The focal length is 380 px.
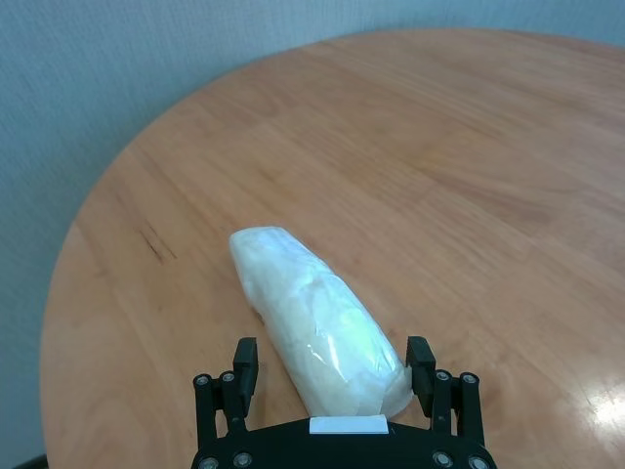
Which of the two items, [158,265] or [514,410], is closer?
[514,410]

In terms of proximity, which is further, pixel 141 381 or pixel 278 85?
pixel 278 85

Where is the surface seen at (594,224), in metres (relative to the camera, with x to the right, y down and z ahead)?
(0.190, -0.009, 0.252)

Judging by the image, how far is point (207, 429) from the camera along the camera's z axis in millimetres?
125

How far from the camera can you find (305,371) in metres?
0.171

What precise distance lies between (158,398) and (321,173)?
0.194 m

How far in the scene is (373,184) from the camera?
0.294 metres

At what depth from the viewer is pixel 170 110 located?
1.280 ft

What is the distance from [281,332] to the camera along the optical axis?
7.31 inches

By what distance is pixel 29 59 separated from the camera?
14.38 inches

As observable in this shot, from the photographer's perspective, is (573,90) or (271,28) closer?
(573,90)

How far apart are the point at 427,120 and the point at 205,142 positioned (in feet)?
0.662

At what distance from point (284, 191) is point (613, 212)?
0.229m

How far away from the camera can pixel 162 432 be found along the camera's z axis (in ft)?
0.608

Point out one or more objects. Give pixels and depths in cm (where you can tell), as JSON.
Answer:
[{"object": "sandbag", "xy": [316, 317]}, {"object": "round wooden table", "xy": [439, 148], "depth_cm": 31.7}]

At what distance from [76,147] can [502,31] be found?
0.519 m

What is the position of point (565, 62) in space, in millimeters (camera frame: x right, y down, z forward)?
(269, -184, 396)

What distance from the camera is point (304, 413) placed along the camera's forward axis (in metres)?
0.186
